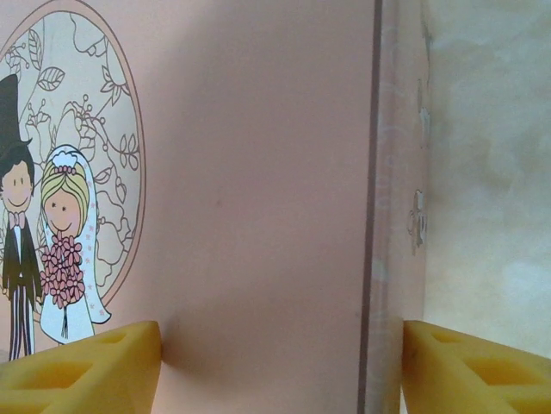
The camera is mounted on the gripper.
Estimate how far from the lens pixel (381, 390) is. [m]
0.069m
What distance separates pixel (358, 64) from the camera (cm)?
6.7cm
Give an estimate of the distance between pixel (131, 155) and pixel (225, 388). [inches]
2.7in
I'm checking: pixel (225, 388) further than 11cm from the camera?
No
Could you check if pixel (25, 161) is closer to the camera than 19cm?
Yes
